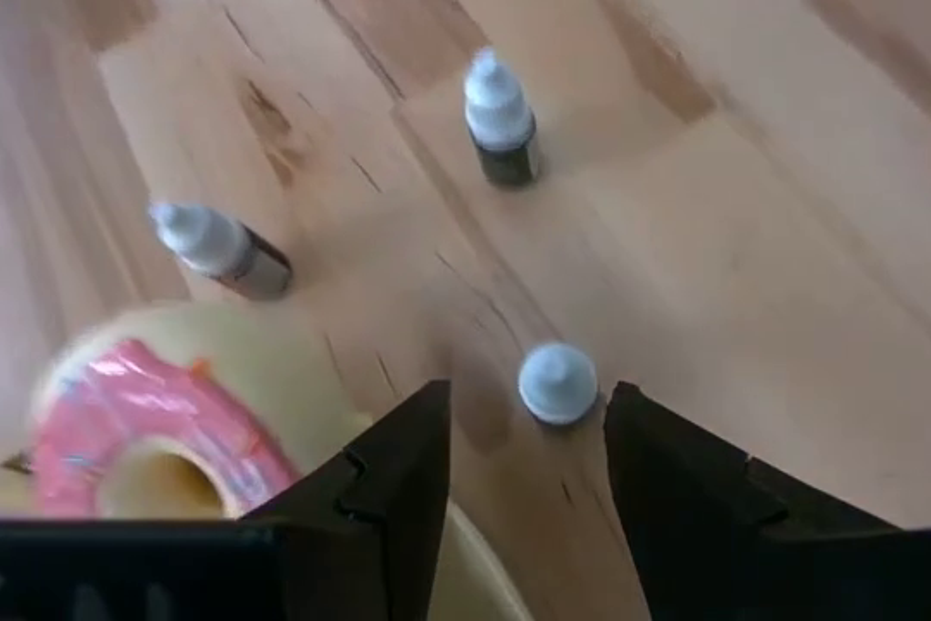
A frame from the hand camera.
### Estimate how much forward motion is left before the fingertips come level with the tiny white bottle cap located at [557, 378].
25 millimeters

